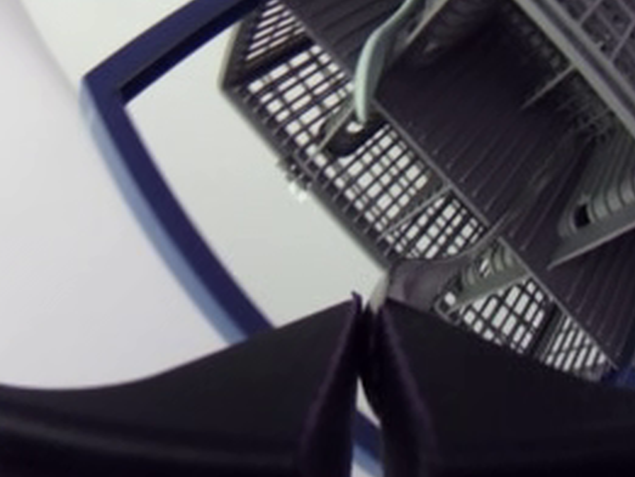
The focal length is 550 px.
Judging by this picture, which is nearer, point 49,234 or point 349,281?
point 349,281

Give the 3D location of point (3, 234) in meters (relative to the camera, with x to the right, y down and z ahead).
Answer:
(-0.408, 0.007, 0.635)

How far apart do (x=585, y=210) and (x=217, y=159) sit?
1.347ft

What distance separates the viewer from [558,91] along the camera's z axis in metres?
0.228

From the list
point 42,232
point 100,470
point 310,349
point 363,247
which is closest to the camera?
point 100,470

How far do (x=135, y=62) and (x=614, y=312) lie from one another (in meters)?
0.201

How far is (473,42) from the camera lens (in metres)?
0.224

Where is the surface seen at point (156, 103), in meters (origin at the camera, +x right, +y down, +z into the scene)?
(-0.175, -0.141, 0.565)

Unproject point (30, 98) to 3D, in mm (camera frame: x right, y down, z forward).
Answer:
(-419, -187, 702)

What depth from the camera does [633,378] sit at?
19.5cm

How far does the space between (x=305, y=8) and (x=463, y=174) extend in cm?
8.7

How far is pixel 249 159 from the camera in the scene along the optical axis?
0.510 m

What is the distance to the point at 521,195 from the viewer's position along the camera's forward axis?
0.206 m

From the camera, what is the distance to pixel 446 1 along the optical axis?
175 mm

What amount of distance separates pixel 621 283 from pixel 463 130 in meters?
0.096

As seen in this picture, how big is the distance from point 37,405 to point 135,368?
65.7 centimetres

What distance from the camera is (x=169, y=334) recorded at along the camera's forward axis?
2.243 ft

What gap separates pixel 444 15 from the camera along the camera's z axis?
18.3 cm

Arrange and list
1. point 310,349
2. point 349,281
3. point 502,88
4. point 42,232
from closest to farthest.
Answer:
point 310,349
point 502,88
point 349,281
point 42,232

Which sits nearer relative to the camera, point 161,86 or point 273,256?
point 161,86

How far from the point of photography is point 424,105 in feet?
0.661

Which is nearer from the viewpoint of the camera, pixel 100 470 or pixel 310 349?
pixel 100 470
